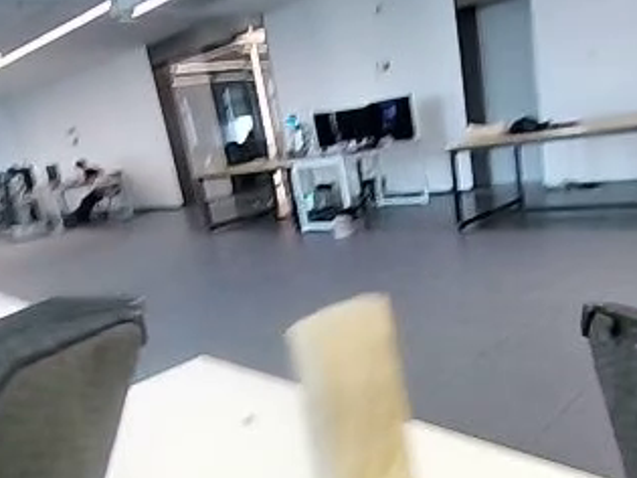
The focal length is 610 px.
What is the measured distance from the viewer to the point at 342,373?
0.20 m

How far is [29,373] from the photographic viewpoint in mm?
73

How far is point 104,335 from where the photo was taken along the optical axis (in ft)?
0.29

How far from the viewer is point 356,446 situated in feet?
0.67

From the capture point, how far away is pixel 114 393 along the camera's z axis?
0.304ft

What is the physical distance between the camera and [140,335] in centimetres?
10.1
